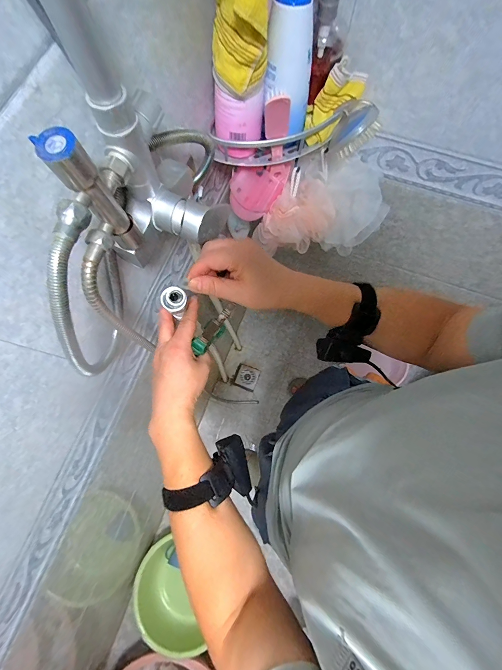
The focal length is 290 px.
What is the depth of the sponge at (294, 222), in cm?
57.0
